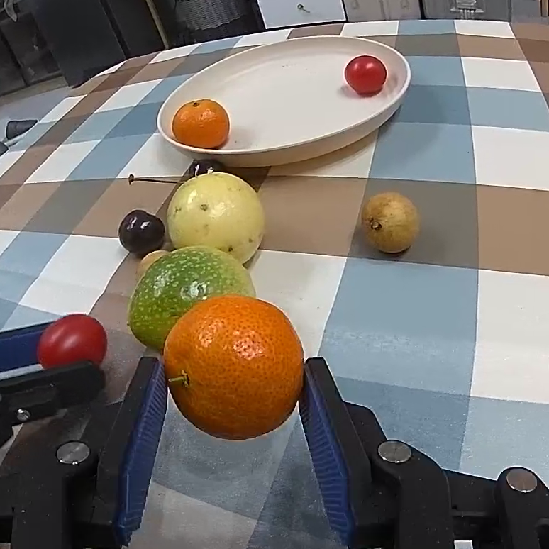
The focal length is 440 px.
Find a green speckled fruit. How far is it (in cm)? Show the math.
Pixel: (184, 277)
Edges: (129, 322), (236, 260)
Apparent span = sqrt((236 - 129)^2 + (322 - 260)^2) = 124 px
Actual span: about 5.8 cm
Depth = focal length * actual span / apparent span = 440 * 5.8 / 124 = 20.6 cm
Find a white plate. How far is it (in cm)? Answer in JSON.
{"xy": [287, 98], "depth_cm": 39.3}
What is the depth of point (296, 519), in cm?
15.7
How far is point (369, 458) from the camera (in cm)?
8.0
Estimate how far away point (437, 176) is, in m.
0.268
